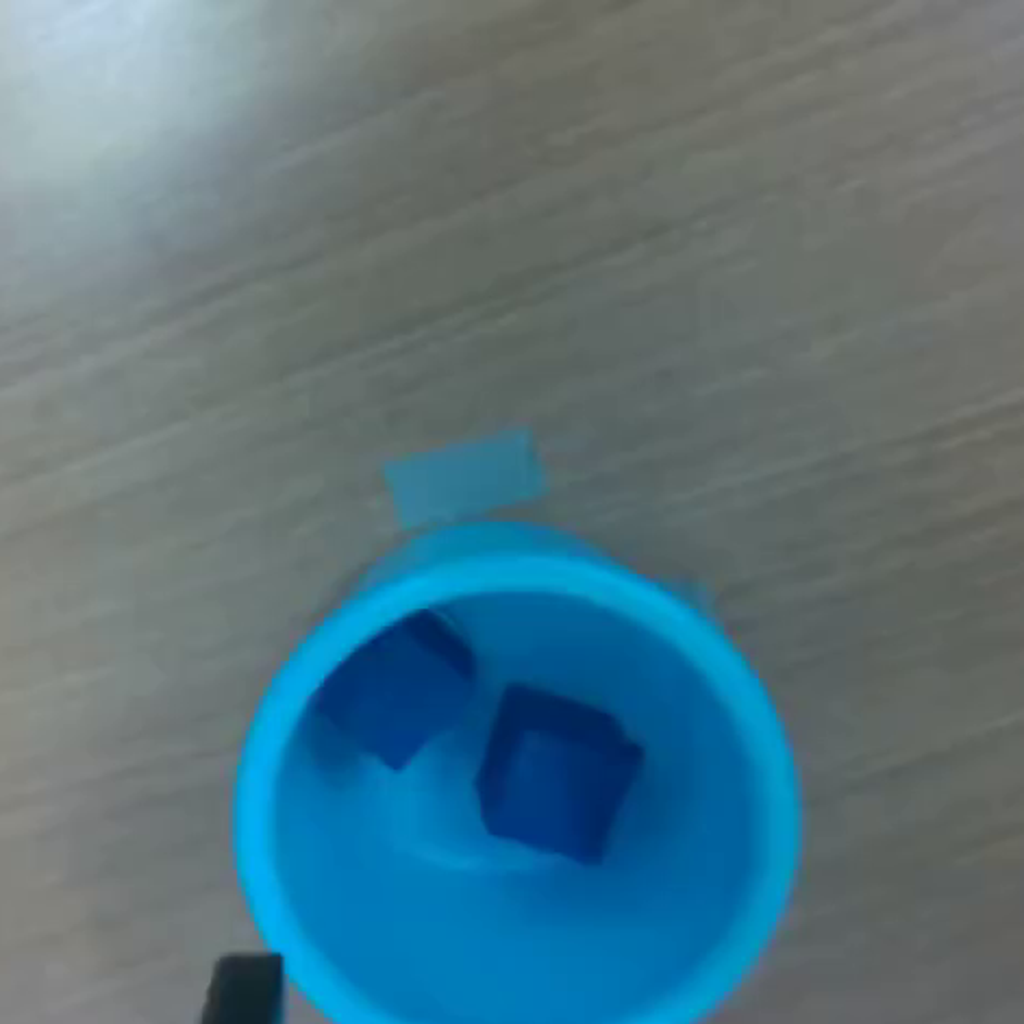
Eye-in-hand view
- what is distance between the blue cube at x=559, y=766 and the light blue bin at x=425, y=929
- approximately 0.04 meters
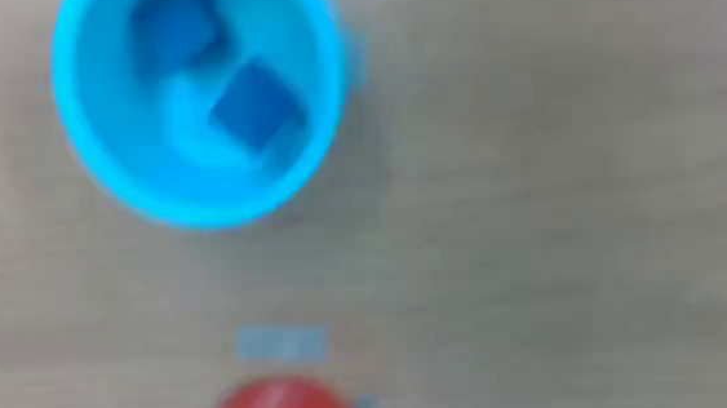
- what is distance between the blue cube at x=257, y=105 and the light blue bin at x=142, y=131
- approximately 0.05 meters
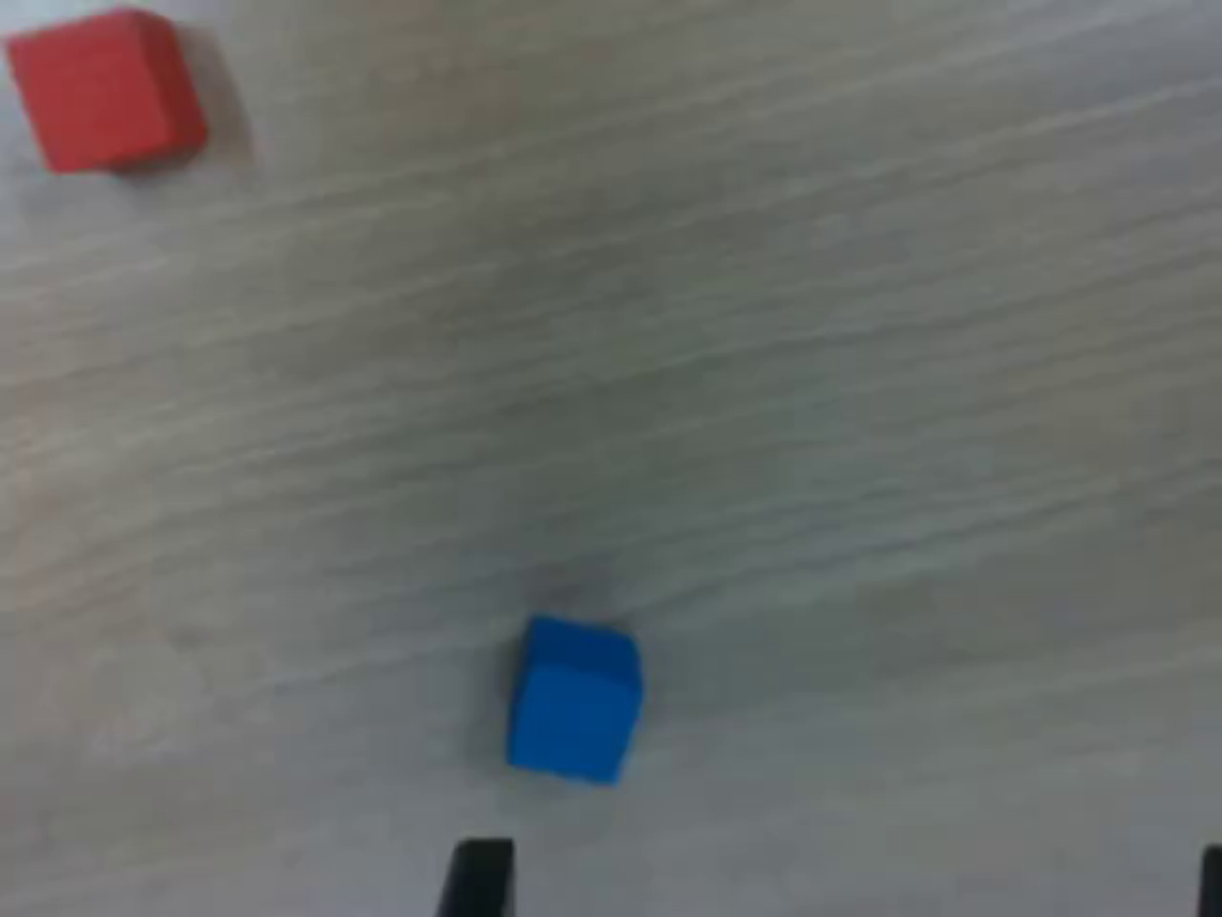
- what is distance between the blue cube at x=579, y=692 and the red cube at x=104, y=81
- approximately 0.15 meters
